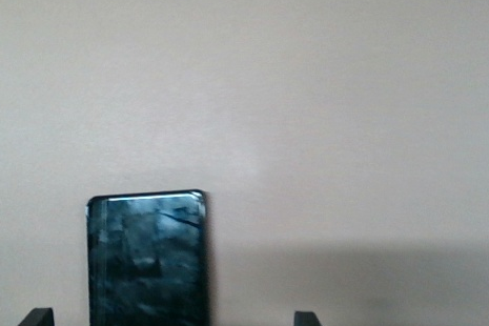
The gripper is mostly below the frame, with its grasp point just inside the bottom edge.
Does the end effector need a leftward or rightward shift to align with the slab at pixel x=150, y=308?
Left
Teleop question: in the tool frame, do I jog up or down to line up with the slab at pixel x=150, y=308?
Down
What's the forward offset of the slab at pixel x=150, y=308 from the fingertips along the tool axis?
69 mm
